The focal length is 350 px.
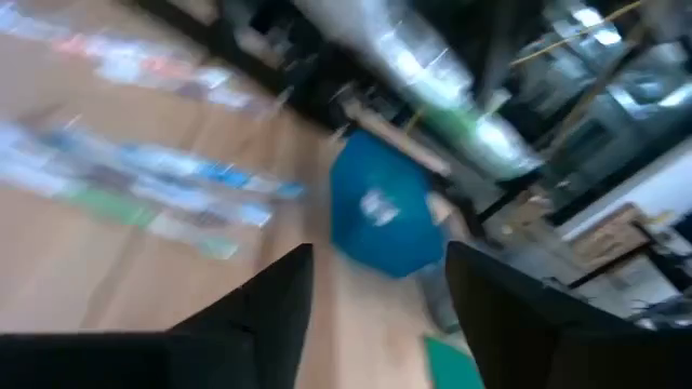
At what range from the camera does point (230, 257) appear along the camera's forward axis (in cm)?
29.6

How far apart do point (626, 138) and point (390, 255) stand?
4.459m

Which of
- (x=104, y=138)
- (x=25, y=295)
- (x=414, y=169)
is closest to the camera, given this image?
(x=25, y=295)

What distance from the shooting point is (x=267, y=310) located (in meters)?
0.064

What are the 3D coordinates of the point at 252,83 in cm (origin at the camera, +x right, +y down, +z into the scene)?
(-15.2, -16.8, 52.8)

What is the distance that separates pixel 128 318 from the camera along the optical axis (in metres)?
0.217

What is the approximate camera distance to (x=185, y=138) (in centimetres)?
35.7

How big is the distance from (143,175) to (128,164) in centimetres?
1.4

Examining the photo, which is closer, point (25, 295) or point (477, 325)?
point (477, 325)

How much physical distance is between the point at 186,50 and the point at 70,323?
391mm

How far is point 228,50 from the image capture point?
0.507 meters

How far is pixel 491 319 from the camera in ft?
0.256

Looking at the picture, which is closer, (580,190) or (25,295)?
(25,295)

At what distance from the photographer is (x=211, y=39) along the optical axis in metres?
0.503

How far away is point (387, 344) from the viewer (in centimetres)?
34.6

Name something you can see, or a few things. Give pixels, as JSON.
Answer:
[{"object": "brush", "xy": [434, 75]}]

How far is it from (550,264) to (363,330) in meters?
4.182

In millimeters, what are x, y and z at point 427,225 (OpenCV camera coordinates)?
(96, 40, 449)
